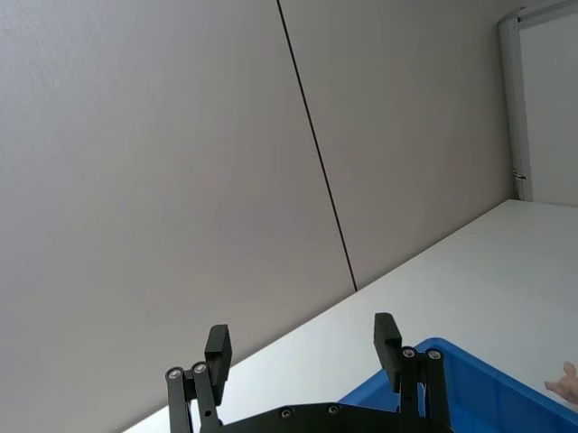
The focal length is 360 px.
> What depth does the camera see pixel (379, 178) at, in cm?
60.1 cm
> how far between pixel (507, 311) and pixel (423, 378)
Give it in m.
0.391 m
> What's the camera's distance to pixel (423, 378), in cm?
15.1 cm
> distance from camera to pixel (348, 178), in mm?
572 mm
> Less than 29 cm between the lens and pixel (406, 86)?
no
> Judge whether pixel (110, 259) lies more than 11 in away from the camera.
yes
